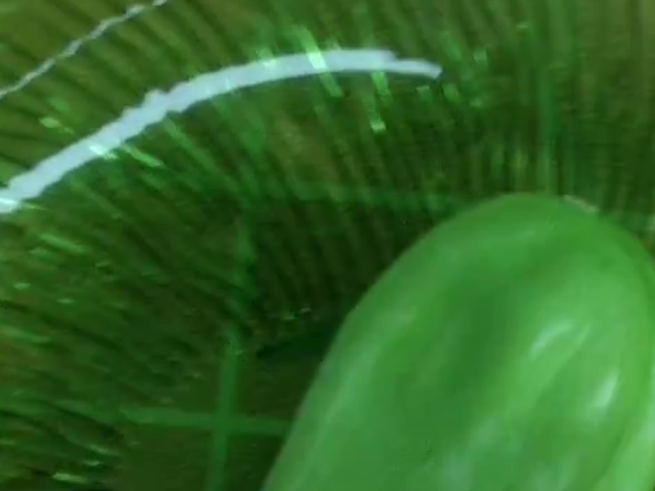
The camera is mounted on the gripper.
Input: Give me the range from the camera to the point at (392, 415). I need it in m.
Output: 0.165 metres.
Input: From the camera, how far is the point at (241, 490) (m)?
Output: 0.218 metres.
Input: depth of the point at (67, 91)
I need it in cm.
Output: 19.6 centimetres.
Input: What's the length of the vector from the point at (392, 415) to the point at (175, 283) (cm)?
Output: 6.1 centimetres.
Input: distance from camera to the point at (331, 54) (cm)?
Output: 19.0 centimetres.
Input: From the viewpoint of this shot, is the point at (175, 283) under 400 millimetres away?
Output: Yes.
